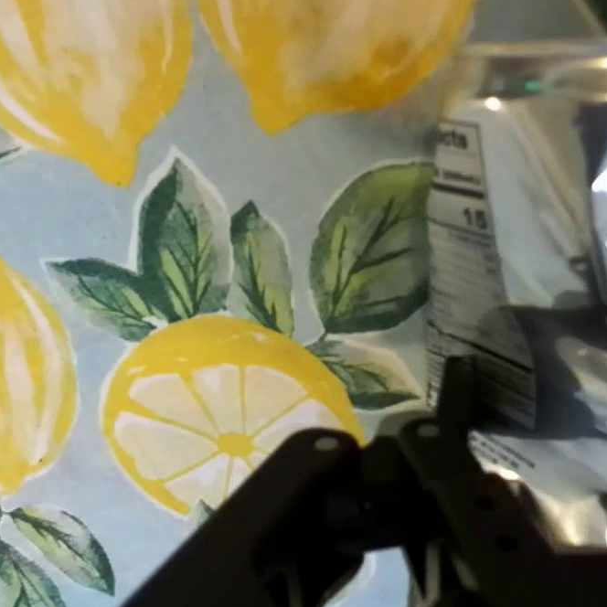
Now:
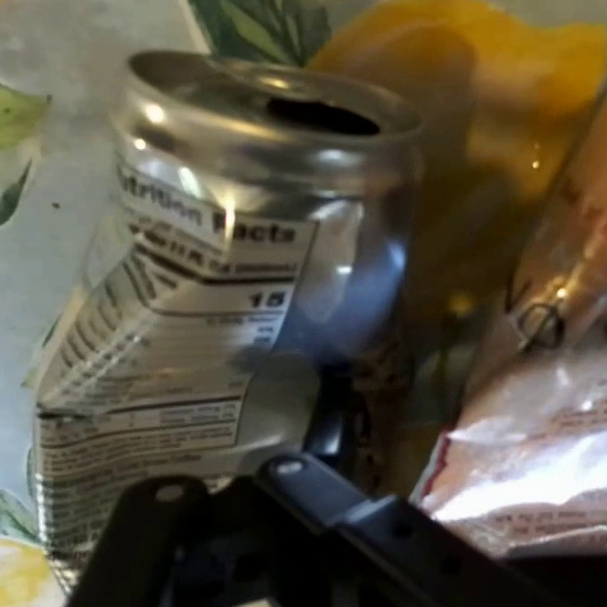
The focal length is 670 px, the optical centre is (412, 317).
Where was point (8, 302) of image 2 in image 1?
hidden
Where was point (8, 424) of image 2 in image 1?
hidden
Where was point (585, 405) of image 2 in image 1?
out of view
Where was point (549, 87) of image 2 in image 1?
out of view
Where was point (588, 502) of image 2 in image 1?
out of view
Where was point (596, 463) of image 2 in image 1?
out of view
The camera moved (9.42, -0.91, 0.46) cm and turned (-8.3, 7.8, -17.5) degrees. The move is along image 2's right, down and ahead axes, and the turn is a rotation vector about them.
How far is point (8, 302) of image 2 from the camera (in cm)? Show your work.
In image 1: hidden, so can't triangulate
Depth by eye ≈ 18.7 cm
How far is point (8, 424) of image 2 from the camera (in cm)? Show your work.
In image 1: hidden, so can't triangulate
Depth by eye ≈ 20.6 cm
